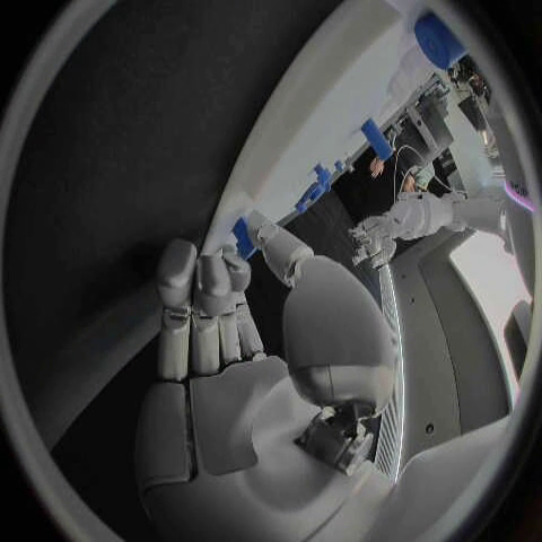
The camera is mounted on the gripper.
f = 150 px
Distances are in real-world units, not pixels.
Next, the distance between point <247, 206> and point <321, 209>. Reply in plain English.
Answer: Somewhere around 200.9 cm.
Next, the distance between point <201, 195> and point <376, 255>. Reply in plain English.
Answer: Somewhere around 40.4 cm.
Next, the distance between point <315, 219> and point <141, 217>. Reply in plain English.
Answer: Somewhere around 173.9 cm.
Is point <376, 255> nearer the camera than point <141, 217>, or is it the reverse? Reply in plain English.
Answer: Point <141, 217> is closer.
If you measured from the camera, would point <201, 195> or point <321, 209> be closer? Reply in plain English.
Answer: Going with point <201, 195>.
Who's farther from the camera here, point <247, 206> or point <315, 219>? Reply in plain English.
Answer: Point <315, 219>, by depth.
